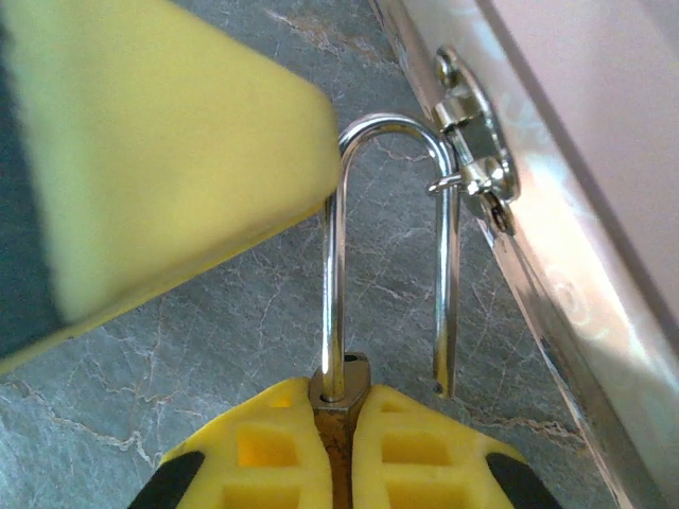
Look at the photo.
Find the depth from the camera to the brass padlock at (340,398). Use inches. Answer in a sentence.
Looking through the camera, the brass padlock at (340,398) is about 3.3 in away.

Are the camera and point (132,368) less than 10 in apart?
Yes

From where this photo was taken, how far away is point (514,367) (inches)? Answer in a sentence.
From the lens, point (514,367) is about 4.6 in away.

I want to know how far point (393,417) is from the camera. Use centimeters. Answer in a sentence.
The camera is separated from point (393,417) by 7.5 cm.

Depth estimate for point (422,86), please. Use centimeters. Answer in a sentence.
The z-distance from the camera to point (422,86) is 12.5 cm.

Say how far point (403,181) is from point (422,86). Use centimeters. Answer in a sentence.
The vector from point (403,181) to point (422,86) has a length of 2.9 cm.

